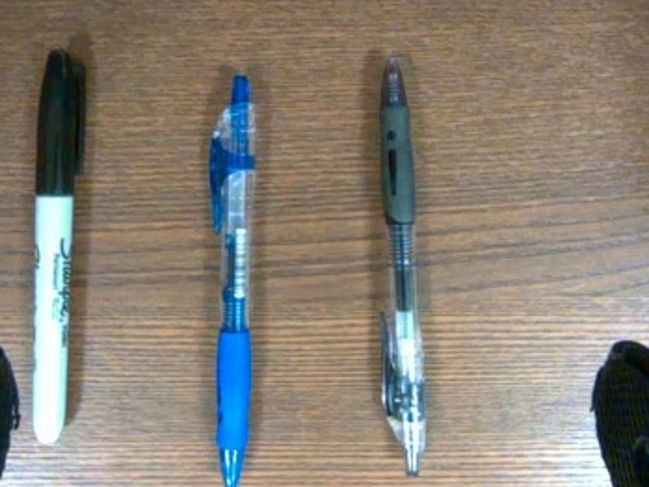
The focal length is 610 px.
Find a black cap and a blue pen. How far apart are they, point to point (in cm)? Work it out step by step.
Black cap: pixel (62, 90), depth: about 20.7 cm
Blue pen: pixel (231, 145), depth: about 20.9 cm
Gap across the image: about 6.1 cm
Depth gap = 20.9 - 20.7 = 0.2 cm
Distance = sqrt(gap across the image^2 + depth gap^2) = sqrt(6.1^2 + 0.2^2) = 6.1 cm
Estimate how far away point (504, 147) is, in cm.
21.7
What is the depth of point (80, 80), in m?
0.21
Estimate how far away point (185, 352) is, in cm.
21.6
